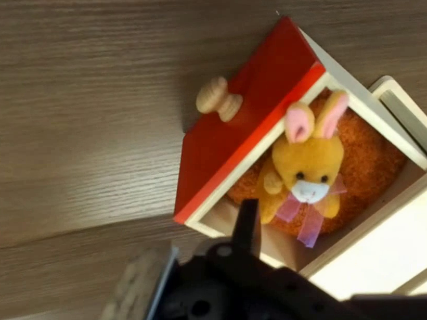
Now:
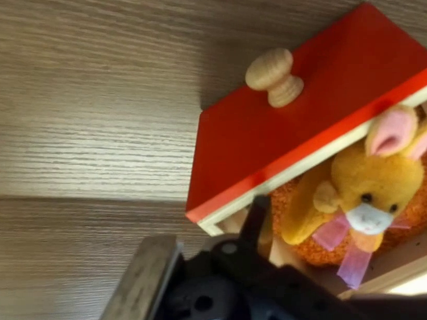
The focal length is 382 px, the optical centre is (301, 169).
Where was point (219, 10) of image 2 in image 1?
[173, 53]
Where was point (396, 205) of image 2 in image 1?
[326, 176]
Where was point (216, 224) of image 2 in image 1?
[199, 221]
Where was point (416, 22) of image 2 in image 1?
[338, 18]
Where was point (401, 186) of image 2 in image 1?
[322, 160]
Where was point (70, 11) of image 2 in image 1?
[64, 84]
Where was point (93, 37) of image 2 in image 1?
[86, 98]
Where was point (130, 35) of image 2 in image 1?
[113, 90]
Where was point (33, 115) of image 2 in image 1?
[60, 167]
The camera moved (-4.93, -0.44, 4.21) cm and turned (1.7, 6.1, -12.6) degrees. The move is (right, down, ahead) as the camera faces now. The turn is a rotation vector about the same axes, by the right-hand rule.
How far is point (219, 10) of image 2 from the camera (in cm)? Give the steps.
Match in image 1: (173, 53)
Lens distortion: small
Corrected for the turn = (173, 53) rotated by (-1.7, -6.1, 12.6) degrees = (156, 31)
Parallax in x = 156 - 219 = -63 px
Pixels from centre = 156 - 301 = -145 px
Depth = (focal length · move right - pixels from centre · move ahead) / parallax = (382 · (-4.93) - (-145) · 4.21) / (-63) = (-1883.26 - (-610.45)) / (-63) = -1272.81 / (-63) = 20.2 cm
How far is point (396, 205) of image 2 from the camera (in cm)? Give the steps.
Match in image 1: (326, 176)
Lens distortion: small
Corrected for the turn = (326, 176) rotated by (-1.7, -6.1, 12.6) degrees = (282, 188)
Parallax in x = 282 - 396 = -114 px
Pixels from centre = 282 - 301 = -19 px
Depth = (focal length · move right - pixels from centre · move ahead) / parallax = (382 · (-4.93) - (-19) · 4.21) / (-114) = (-1883.26 - (-79.99)) / (-114) = -1803.27 / (-114) = 15.8 cm
